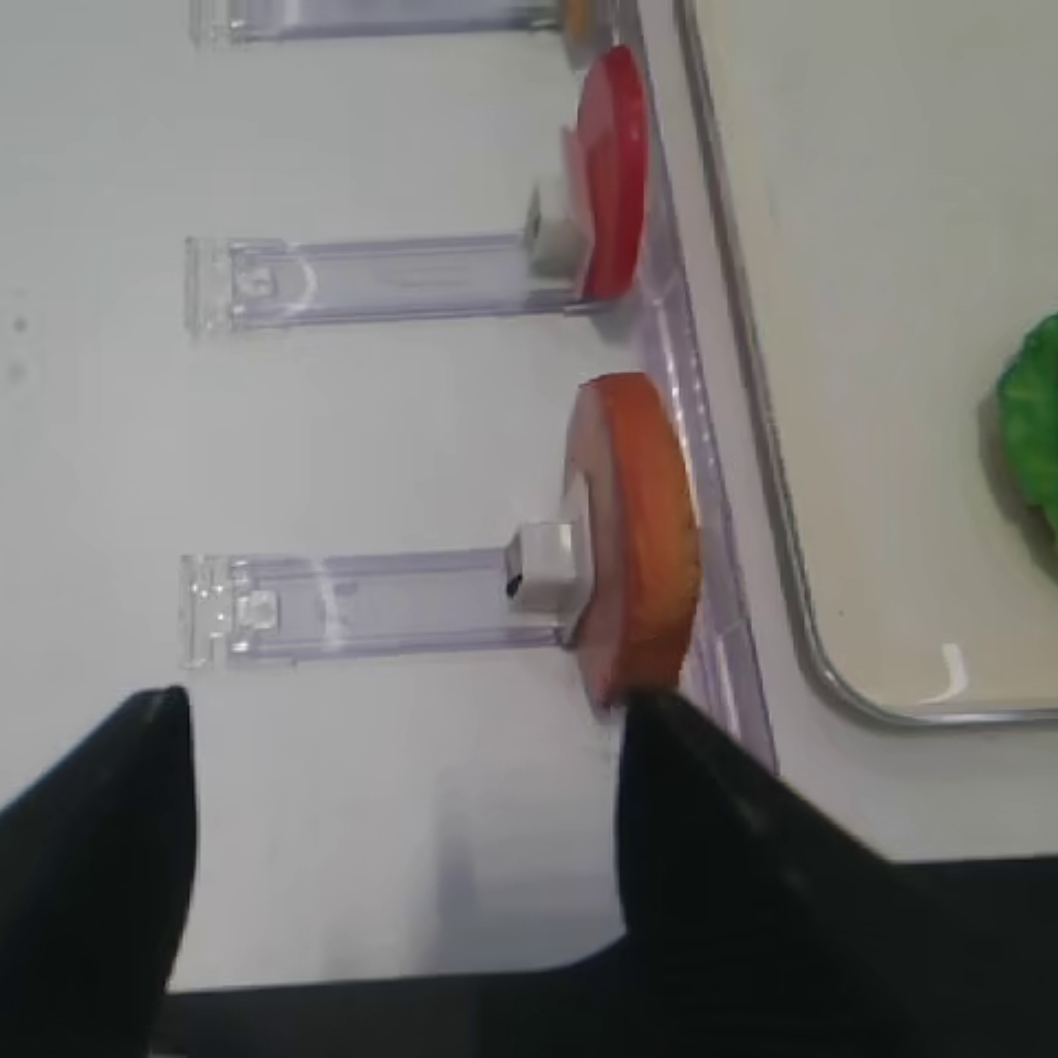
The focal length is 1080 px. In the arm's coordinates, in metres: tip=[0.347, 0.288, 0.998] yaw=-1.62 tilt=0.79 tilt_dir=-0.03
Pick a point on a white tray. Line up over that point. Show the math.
White tray: pixel (907, 148)
Going straight down, the gripper lands at: (418, 877)
Offset right in the image ≈ 0.198 m
Offset up in the image ≈ 0.272 m
Image right, in the arm's axes = (cos(yaw), sin(yaw)) = (cos(-1.62), sin(-1.62)) = (-0.049, -0.999)
Image up, in the arm's axes = (-sin(yaw), cos(yaw)) = (0.999, -0.049)
Move = offset right × image right + offset up × image up = 0.198 × (-0.049, -0.999) + 0.272 × (0.999, -0.049) = (0.262, -0.211) m
New position = tip + move = (0.347, 0.288) + (0.262, -0.211) = (0.609, 0.077) m
Distance to move = √(0.262² + (-0.211)²) = 0.336 m
Lined up to begin with (within 0.02 m)? 0.336 ≥ 0.02, so no
